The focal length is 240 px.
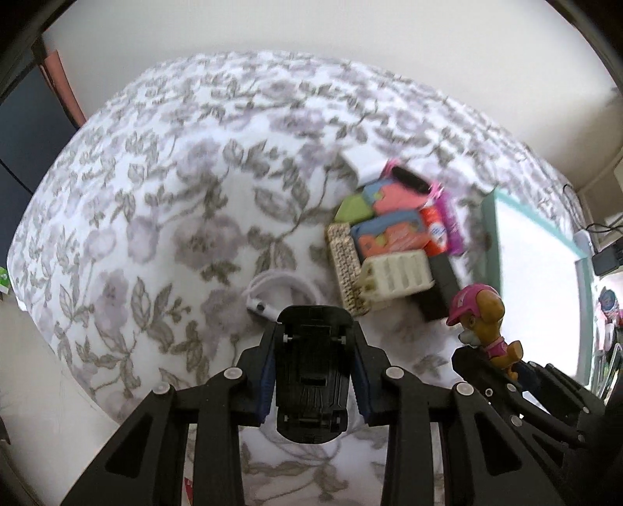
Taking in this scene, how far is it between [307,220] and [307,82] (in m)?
0.273

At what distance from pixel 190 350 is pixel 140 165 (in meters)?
0.249

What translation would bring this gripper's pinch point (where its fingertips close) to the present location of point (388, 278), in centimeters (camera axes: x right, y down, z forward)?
(5.8, -2.6, 4.3)

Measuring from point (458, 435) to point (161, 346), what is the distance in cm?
21.7

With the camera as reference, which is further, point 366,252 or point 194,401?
point 366,252

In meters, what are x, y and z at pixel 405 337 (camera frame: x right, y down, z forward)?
(0.082, 0.060, 0.190)

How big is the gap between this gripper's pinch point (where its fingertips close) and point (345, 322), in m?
0.031

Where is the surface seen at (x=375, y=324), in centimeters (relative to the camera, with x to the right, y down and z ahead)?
(5.4, 4.8, 19.2)

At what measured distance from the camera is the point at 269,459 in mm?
149

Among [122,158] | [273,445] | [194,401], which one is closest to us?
[194,401]

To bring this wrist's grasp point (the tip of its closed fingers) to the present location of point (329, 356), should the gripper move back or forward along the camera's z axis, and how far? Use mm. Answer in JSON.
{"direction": "back", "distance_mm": 31}

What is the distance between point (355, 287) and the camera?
0.190m

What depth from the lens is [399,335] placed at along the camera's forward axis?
0.190 m

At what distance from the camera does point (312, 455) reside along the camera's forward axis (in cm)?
15.2

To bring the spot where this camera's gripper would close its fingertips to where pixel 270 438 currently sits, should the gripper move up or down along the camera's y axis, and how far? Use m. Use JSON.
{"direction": "down", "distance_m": 0.104}

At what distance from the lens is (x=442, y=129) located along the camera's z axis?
28.4 centimetres

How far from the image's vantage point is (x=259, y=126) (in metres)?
0.260

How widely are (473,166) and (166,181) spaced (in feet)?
1.328

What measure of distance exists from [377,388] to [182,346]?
170 millimetres

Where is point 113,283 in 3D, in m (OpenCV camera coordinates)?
(-0.206, 0.017, 0.187)

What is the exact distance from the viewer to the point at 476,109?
1.076ft

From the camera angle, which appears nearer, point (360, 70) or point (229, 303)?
point (229, 303)

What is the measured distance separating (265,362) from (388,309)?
139mm

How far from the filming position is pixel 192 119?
0.880ft

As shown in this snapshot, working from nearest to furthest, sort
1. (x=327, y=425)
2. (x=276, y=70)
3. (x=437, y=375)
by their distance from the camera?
(x=327, y=425) → (x=437, y=375) → (x=276, y=70)

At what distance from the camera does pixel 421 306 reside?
7.77 inches

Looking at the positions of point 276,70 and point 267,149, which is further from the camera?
point 276,70
